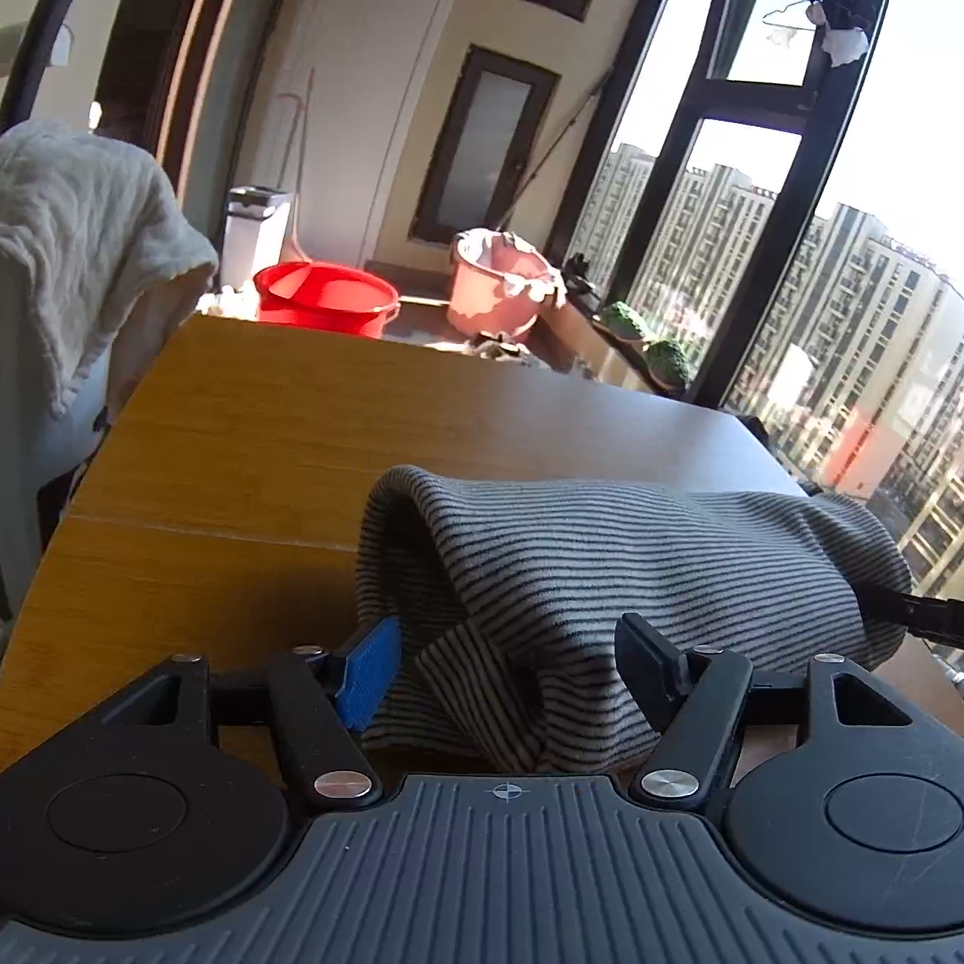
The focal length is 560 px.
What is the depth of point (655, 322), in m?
1.82
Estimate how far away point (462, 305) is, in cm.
203.7
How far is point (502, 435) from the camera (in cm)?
39.5
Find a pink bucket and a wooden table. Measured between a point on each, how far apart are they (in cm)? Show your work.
Pink bucket: at (500, 285), depth ≈ 191.1 cm
Wooden table: at (296, 445), depth ≈ 30.9 cm
Gap across the image ≈ 71.3 cm
Depth gap = 191.1 - 30.9 = 160.2 cm
Straight-line distance = √(gap across the image² + depth gap²) = √(71.3² + 160.2²) = 175.4 cm
